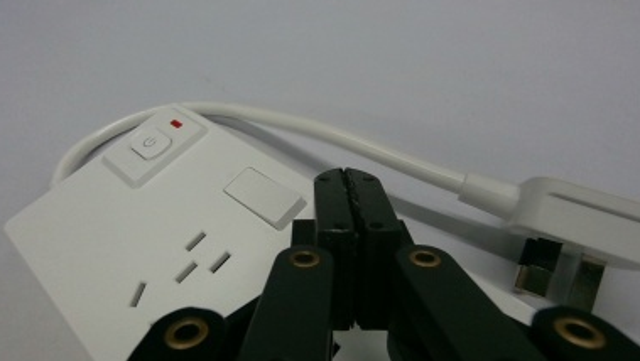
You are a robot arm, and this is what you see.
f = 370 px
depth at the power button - 0.149 m.
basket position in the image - No basket visible.
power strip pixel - (149, 243)
